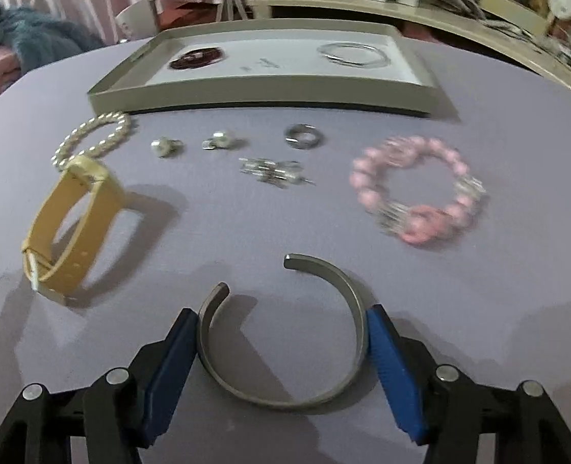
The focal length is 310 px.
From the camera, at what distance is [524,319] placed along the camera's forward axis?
0.119 metres

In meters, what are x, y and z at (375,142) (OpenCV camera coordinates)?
(0.061, -0.060, 0.201)

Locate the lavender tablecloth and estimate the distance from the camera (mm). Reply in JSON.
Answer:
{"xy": [513, 335], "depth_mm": 115}

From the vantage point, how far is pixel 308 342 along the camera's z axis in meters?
0.122

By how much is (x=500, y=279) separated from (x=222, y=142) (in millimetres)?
185

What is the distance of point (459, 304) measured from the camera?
0.128 m

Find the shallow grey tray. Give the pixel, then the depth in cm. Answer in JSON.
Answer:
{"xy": [263, 98], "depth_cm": 22.5}

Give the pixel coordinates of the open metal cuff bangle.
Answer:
[283,340]

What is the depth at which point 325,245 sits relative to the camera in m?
0.151

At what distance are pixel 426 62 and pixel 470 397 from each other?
36.2 centimetres

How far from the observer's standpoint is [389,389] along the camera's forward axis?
0.084 meters

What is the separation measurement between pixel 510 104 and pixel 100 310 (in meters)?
0.394

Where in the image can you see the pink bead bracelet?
(418, 189)

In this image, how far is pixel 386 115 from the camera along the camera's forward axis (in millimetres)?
223

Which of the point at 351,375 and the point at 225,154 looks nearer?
the point at 351,375

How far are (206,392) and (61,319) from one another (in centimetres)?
8.8

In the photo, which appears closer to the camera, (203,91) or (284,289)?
(284,289)

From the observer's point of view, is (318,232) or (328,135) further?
(328,135)

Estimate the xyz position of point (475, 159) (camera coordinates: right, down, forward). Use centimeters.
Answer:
(13.6, -5.2, 19.1)

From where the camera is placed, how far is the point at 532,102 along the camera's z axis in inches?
10.35

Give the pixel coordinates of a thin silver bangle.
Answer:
(353, 54)

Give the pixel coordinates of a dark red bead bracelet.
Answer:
[197,56]

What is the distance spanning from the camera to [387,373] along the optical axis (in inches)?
3.47
